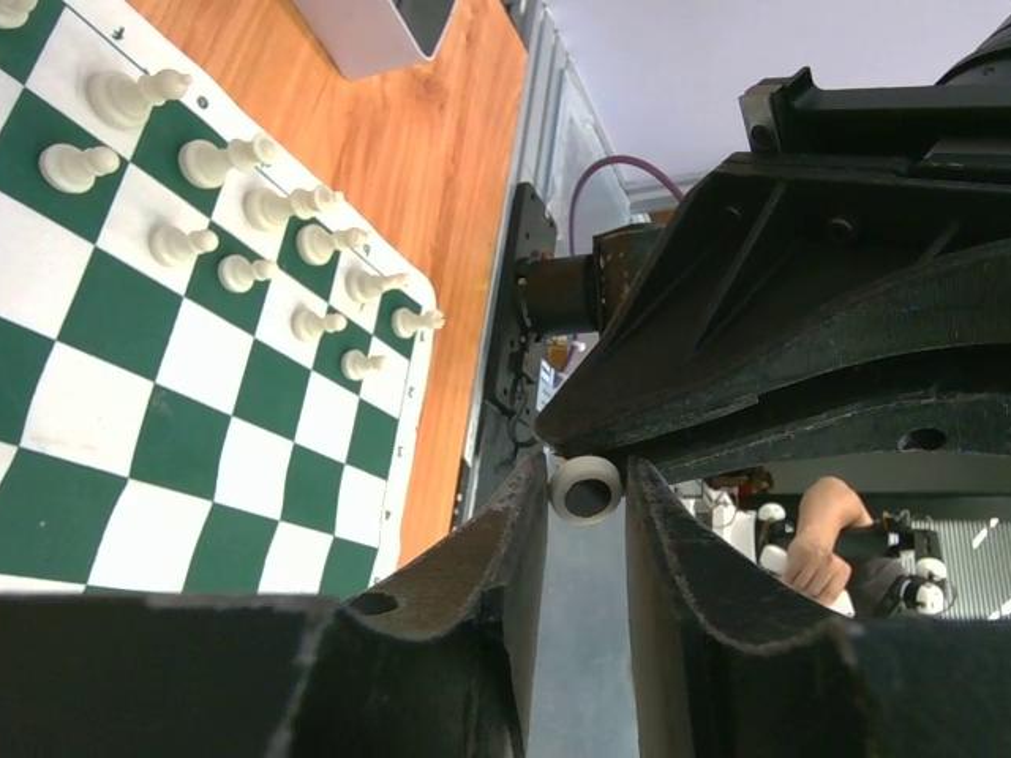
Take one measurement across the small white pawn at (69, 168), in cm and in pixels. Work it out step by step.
Real size ≈ 2.4 cm
Edges: (40, 168), (117, 168)
Size in the image = 117 - 40 = 77 px
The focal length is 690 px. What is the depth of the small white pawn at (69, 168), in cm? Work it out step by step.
Distance = focal length * real size / size in the image = 690 * 2.4 / 77 = 21.5 cm
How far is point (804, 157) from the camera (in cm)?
15.5
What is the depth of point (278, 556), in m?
0.31
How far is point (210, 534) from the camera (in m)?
0.27
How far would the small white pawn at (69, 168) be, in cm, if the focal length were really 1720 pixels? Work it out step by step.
Distance = focal length * real size / size in the image = 1720 * 2.4 / 77 = 53.6 cm
